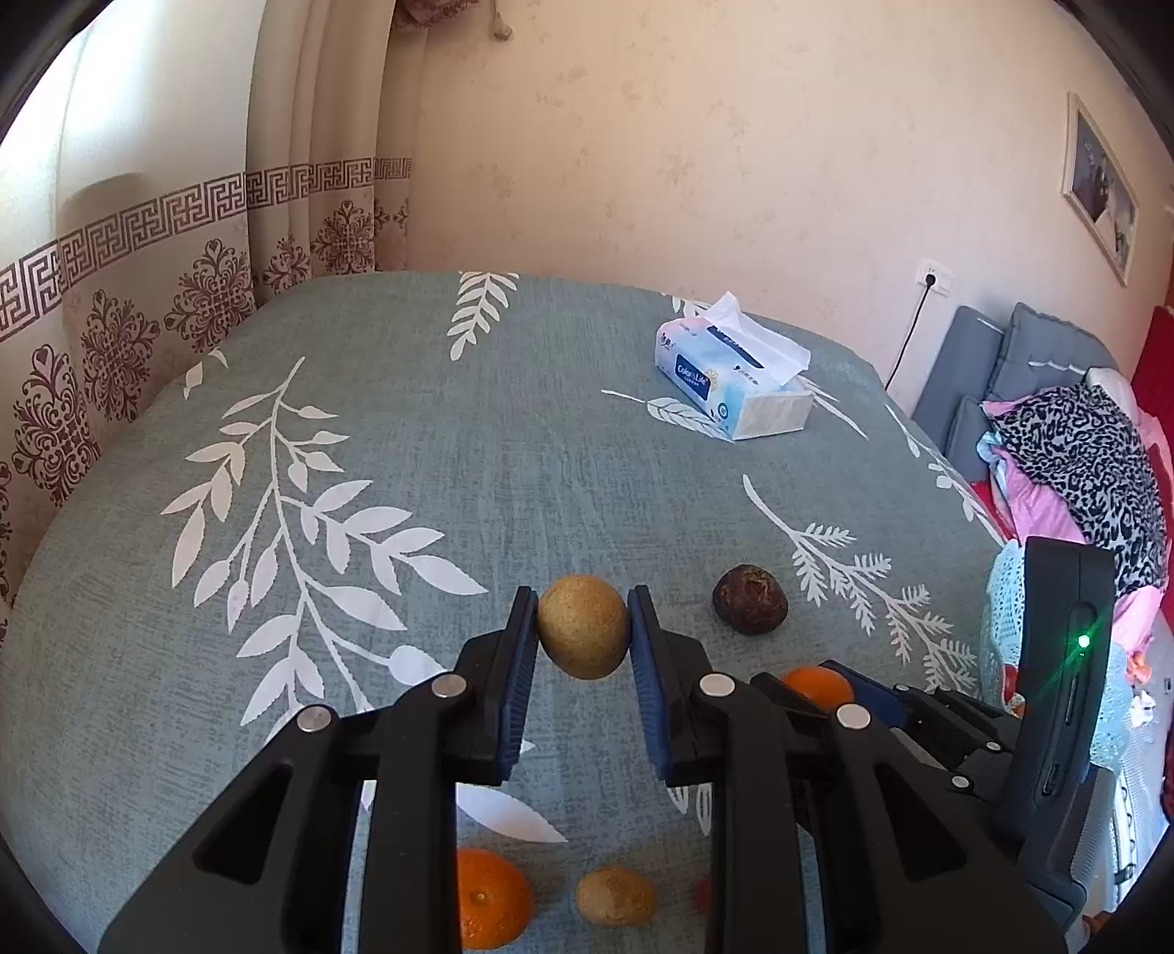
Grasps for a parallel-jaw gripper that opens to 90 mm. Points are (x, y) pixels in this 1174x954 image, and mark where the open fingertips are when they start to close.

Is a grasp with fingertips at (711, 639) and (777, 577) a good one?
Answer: Yes

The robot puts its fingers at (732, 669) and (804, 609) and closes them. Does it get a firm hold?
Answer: No

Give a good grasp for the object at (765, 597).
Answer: [[702, 628], [781, 582]]

